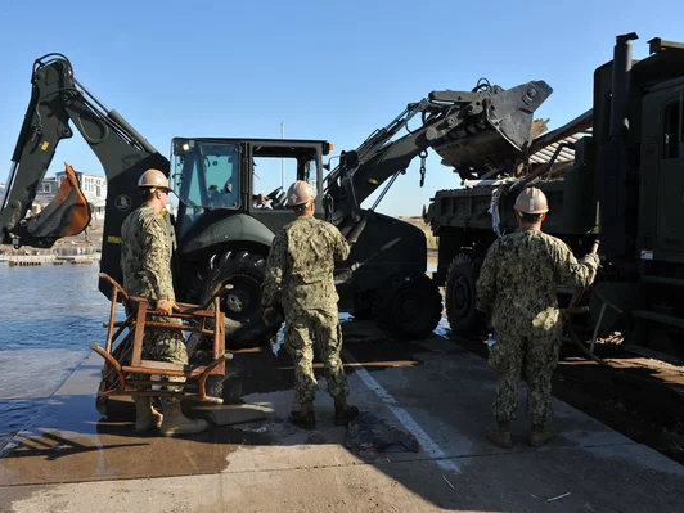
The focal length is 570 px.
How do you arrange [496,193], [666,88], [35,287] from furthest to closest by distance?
[35,287] > [496,193] > [666,88]

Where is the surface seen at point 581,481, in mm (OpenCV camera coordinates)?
(1563, 1468, 3734)

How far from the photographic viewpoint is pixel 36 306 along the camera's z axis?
10.4 meters

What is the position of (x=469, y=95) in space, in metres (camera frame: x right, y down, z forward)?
(1.86, -2.34, 8.32)

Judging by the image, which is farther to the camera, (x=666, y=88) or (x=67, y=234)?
(x=67, y=234)

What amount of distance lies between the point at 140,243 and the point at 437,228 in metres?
5.96

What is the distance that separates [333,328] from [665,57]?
12.9 feet

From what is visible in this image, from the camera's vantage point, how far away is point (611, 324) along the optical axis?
17.6 feet

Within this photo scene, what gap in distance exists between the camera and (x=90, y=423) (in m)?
4.73

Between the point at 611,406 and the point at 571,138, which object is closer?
the point at 611,406

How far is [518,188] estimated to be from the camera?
23.4 ft

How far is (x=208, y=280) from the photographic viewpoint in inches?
280

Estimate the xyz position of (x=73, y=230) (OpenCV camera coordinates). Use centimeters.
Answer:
(-370, -36, 778)

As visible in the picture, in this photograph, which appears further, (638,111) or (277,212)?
(277,212)

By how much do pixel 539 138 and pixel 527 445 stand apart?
17.1ft

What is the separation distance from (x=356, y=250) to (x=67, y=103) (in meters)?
4.47

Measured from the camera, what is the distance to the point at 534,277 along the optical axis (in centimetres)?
420

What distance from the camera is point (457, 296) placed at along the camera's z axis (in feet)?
28.2

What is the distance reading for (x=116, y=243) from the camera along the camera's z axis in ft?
24.6

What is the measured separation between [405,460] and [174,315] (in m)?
2.07

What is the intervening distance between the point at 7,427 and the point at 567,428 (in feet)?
15.2

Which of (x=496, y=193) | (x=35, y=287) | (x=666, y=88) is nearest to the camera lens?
(x=666, y=88)

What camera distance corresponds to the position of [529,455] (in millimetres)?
4139
